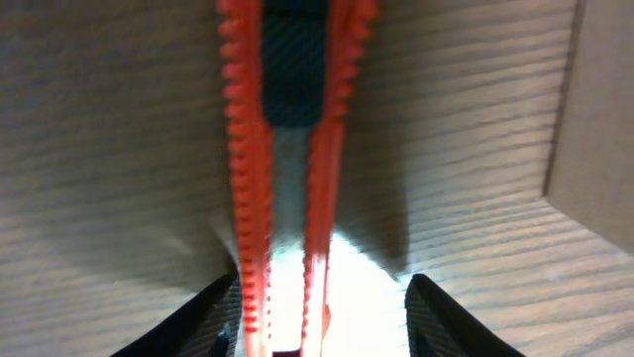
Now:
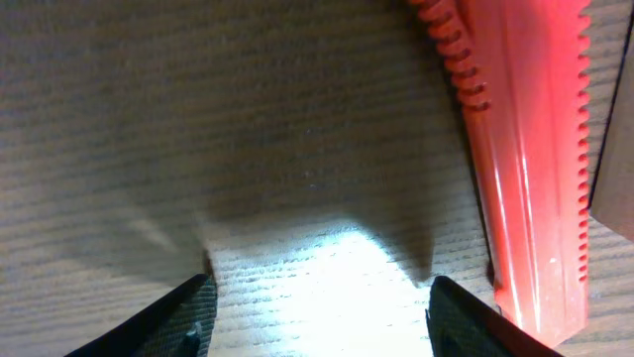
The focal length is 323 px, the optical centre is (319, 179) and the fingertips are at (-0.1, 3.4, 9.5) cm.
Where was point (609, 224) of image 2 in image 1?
[563, 210]
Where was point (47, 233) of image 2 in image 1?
out of view
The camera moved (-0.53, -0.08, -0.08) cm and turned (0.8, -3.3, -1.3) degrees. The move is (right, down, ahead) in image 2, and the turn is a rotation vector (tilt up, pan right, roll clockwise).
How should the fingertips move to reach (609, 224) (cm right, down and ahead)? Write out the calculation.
Match in image 1: (563, 210)
Lens distortion: small
With the camera's turn undone = (563, 210) rotated by (-0.8, 3.3, 1.3) degrees = (593, 222)
Parallax in x = 593 − 609 = -16 px
Pixels from centre = 593 − 319 = 274 px
Depth = (focal length × move right − pixels from centre × move ahead) / parallax = (323 × (-0.53) − 274 × (-0.08)) / (-16) = (-171.19 − (-21.92)) / (-16) = -149.27 / (-16) = 9.3 cm
Right of the camera = (x − centre x) × depth / focal length = (609 − 319) × 9.3 / 323 = 8.3 cm
Down from the camera = (y − centre y) × depth / focal length = (224 − 179) × 9.3 / 323 = 1.3 cm
From the fingertips = (right, down, depth) − fingertips = (8.3, 1.3, 9.3) − (-0.1, 3.4, 9.5) = (8.4, -2.1, -0.2) cm
Is that point where the fingertips would close? no
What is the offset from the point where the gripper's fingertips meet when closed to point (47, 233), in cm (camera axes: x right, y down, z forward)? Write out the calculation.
Match in image 1: out of view, so can't triangulate
Estimated depth ≈ 8.8 cm
Right of the camera = (x − centre x) × depth / focal length = (47 − 319) × 8.8 / 323 = -7.4 cm
Down from the camera = (y − centre y) × depth / focal length = (233 − 179) × 8.8 / 323 = 1.5 cm
From the fingertips = (right, down, depth) − fingertips = (-7.4, 1.5, 8.8) − (-0.1, 3.4, 9.5) = (-7.3, -1.9, -0.7) cm
Is that point where the fingertips would close? no
